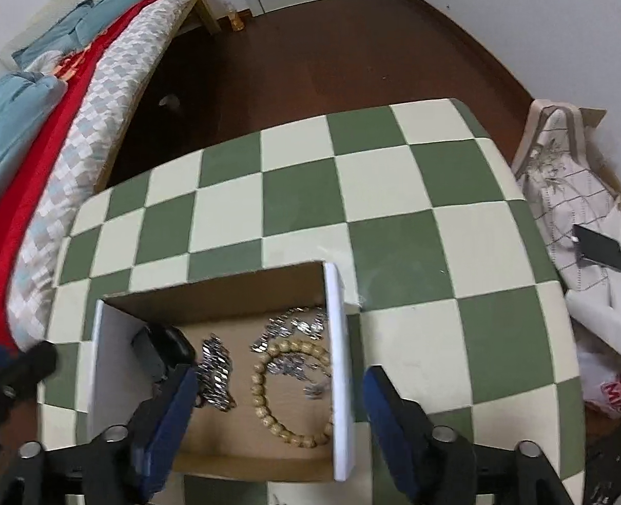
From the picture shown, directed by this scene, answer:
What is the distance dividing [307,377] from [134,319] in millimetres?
155

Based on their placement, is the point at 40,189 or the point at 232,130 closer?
the point at 40,189

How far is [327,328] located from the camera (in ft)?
0.760

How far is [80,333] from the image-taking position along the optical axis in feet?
0.933

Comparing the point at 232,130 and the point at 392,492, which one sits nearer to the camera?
the point at 392,492

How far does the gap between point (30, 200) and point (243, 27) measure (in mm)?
1807

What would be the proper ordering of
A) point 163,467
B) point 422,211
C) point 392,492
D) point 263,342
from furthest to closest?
1. point 422,211
2. point 263,342
3. point 392,492
4. point 163,467

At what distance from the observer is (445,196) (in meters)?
0.264

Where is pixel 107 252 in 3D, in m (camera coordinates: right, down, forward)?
(-0.244, -0.006, 0.328)

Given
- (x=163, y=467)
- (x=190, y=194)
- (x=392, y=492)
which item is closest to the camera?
(x=163, y=467)

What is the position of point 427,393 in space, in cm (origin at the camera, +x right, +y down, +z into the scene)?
(8.5, 9.6, 19.6)

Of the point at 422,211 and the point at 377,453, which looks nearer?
the point at 377,453

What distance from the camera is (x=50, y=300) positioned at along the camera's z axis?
322mm

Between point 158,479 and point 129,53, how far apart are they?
41.92 inches

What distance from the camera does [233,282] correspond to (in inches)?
7.70

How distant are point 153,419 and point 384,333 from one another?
18.3cm

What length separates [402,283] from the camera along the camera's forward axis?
0.779 ft

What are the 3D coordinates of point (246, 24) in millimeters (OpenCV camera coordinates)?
(-358, -1487, 1627)

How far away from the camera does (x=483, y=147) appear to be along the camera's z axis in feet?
0.921

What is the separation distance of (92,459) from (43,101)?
35.64 inches

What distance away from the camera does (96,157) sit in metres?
0.502

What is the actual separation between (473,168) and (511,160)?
2.371ft

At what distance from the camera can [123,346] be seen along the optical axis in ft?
0.708
